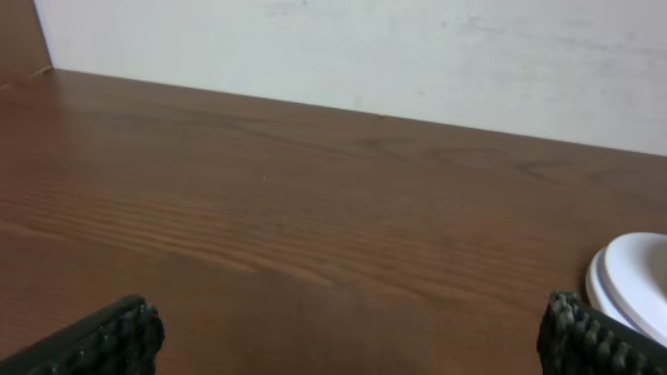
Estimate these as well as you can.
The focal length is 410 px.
[request] Distance of the surface at (431, 181) from the lens?
A. 95.8 cm
B. 402.2 cm
C. 196.3 cm
D. 46.8 cm
[reply] D. 46.8 cm
[request] How long would a straight line from the surface at (207, 271) to the surface at (290, 317) be?
A. 13.6 cm
B. 7.9 cm
C. 4.6 cm
D. 23.5 cm
[reply] B. 7.9 cm
[request] Please tell me the depth of the surface at (290, 317) as seen from the camera.
A. 47.4 cm
B. 29.7 cm
[reply] B. 29.7 cm
